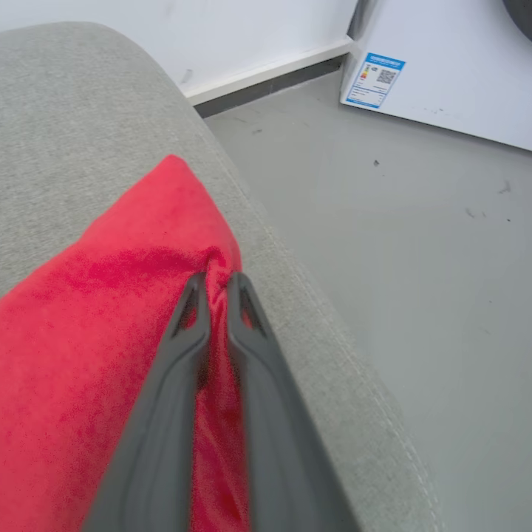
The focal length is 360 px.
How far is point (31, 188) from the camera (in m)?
0.227
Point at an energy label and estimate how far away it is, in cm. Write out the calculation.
Pixel: (374, 80)
Edge pixels: (357, 74), (390, 90)
Span in pixels = √((390 − 357)² + (90 − 74)²) = 37 px
Real span ≈ 7.7 cm
Distance = focal length × real span / span in pixels = 360 × 7.7 / 37 = 74.9 cm
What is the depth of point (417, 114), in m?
0.774
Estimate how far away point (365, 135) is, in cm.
77.1
